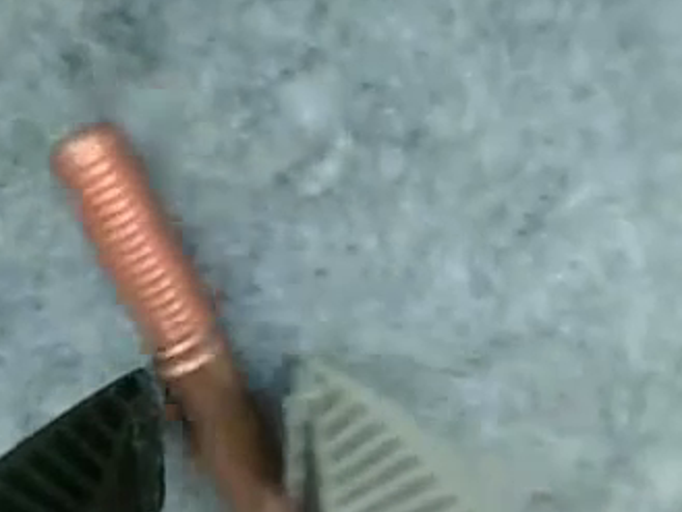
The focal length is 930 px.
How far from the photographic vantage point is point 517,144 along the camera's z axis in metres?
0.113

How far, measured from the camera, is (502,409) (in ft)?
0.417

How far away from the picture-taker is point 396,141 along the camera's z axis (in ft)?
0.365

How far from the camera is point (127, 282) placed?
0.112m

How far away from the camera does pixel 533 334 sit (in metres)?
0.123

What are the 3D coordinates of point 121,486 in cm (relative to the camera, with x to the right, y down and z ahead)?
(-2.6, 2.7, 10.7)

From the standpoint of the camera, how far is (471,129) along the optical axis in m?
0.111

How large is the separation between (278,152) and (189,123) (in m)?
0.011

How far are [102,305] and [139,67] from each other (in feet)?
0.102

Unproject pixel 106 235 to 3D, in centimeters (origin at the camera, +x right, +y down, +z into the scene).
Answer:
(-2.8, -0.2, 11.0)

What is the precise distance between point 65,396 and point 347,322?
0.039 meters

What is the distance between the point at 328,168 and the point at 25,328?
1.73 inches

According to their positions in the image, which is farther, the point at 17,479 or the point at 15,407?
the point at 15,407

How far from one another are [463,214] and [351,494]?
0.036 m

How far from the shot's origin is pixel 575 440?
0.130 meters

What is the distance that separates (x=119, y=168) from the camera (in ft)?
0.353

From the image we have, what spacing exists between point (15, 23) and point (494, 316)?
0.223 feet

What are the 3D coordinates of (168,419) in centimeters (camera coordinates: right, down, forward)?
(-2.3, 2.2, 12.1)

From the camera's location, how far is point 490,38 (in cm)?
10.7
